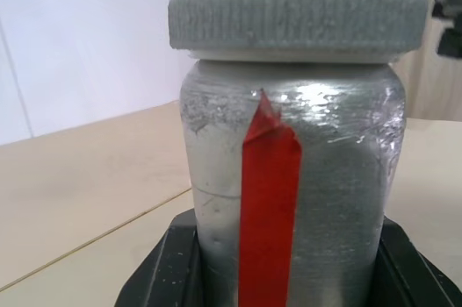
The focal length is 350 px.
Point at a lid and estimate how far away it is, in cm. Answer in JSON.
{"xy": [297, 20], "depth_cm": 5.3}
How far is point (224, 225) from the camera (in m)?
0.067
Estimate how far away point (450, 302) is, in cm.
6.1
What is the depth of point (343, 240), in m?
0.064
